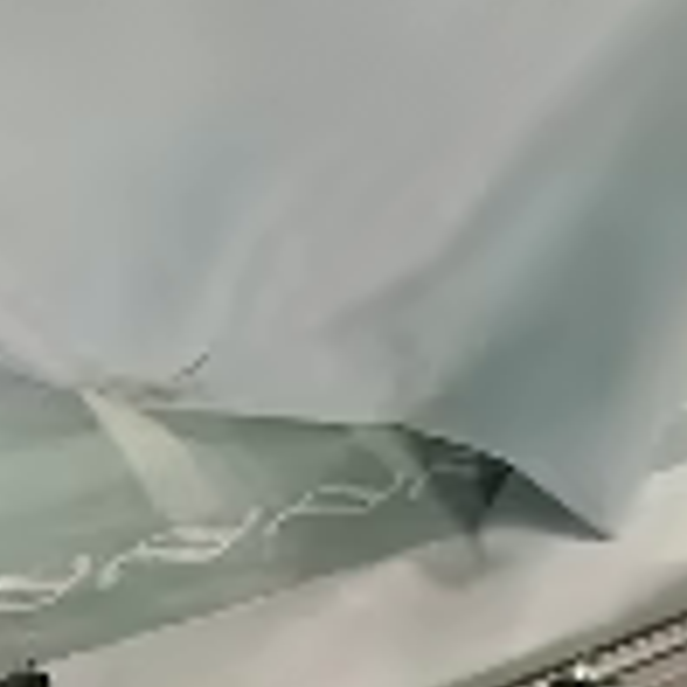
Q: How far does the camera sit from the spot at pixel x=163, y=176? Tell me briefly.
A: The camera is separated from the spot at pixel x=163, y=176 by 24.6 centimeters.
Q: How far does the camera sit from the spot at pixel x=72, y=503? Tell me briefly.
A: The camera is separated from the spot at pixel x=72, y=503 by 26.9 centimeters.
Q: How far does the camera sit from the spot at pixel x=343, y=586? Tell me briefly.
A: The camera is separated from the spot at pixel x=343, y=586 by 32.9 centimeters.
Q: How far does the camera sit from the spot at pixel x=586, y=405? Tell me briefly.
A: The camera is separated from the spot at pixel x=586, y=405 by 34.4 centimeters.
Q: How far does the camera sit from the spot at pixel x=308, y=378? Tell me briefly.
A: The camera is separated from the spot at pixel x=308, y=378 by 28.9 centimeters.
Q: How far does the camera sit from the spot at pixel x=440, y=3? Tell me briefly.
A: The camera is separated from the spot at pixel x=440, y=3 by 26.3 centimeters.
